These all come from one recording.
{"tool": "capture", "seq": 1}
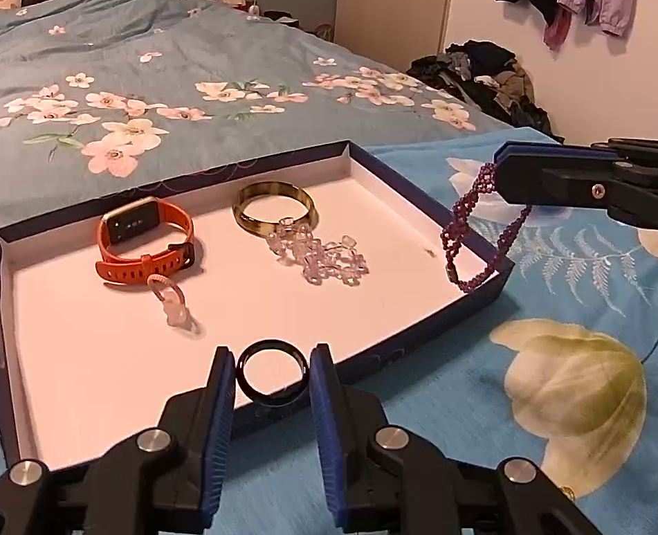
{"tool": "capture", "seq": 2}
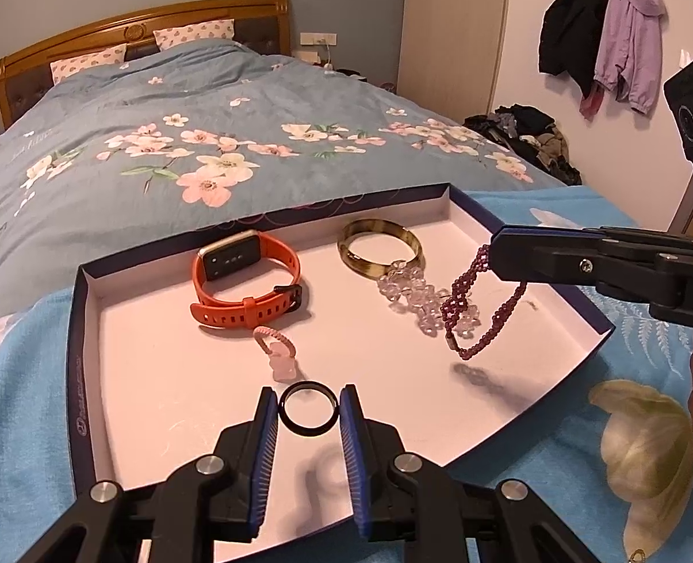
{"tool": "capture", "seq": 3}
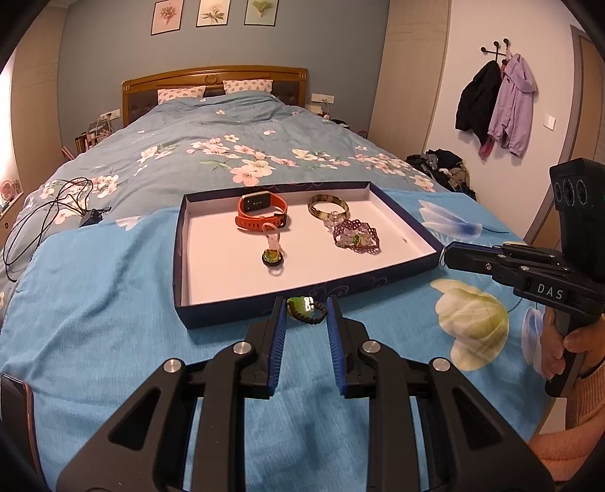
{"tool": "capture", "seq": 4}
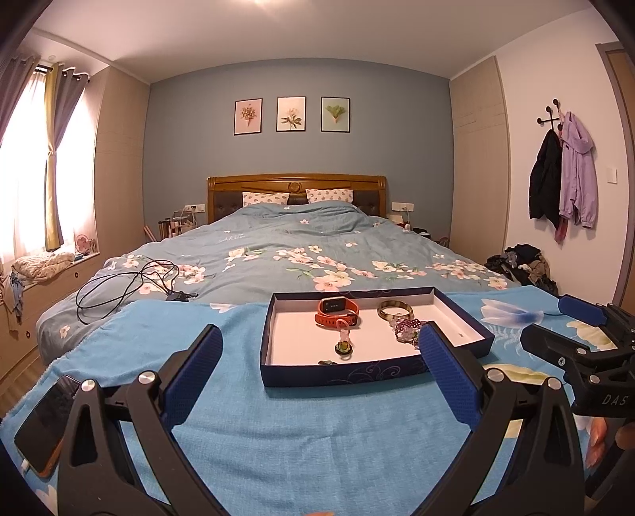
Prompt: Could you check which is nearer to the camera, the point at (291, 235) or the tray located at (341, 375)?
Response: the tray located at (341, 375)

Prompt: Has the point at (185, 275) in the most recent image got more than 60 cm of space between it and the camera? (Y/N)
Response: Y

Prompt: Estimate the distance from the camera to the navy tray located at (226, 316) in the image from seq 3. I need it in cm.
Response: 17.7 cm

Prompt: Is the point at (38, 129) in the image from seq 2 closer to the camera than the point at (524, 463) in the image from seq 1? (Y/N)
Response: N

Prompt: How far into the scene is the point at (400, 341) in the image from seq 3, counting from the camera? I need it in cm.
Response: 18.6 cm

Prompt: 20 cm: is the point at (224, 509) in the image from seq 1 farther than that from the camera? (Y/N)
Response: N

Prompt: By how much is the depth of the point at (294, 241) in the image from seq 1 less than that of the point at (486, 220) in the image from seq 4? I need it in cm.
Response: 162.9 cm

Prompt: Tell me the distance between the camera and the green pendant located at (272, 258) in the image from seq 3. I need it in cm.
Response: 23.4 cm

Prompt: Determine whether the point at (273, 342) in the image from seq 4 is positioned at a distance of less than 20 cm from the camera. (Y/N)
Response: N

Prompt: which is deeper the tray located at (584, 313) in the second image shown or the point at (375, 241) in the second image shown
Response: the point at (375, 241) in the second image shown

